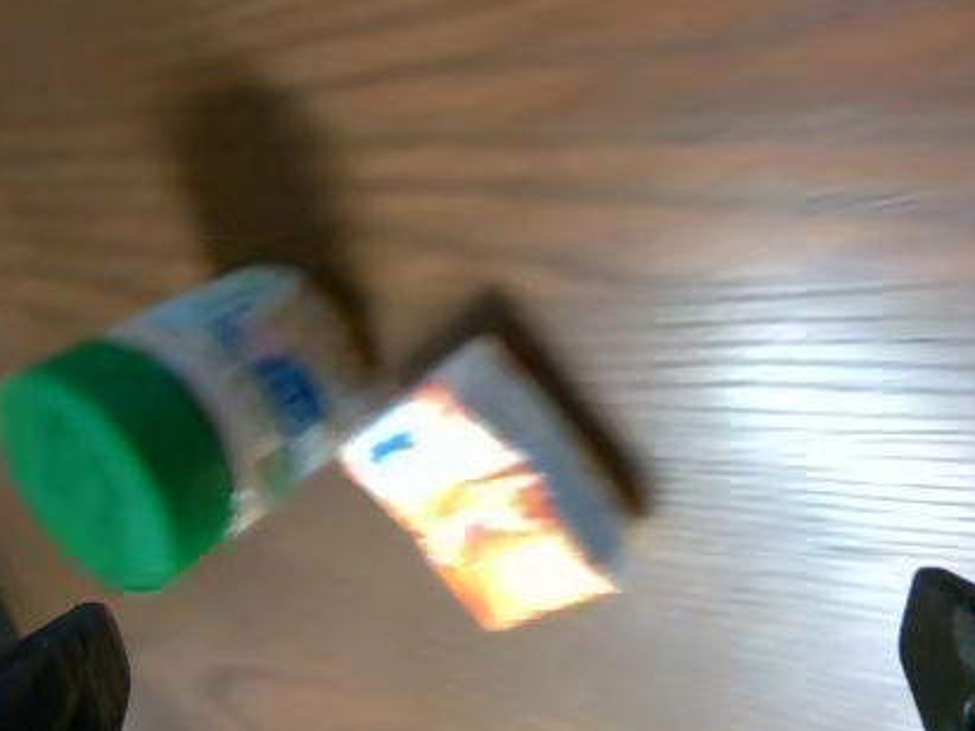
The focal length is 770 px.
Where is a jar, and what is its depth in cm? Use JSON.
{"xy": [167, 426], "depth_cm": 18.4}
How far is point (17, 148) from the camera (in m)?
0.293
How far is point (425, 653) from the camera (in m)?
0.298
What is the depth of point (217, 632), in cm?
37.9
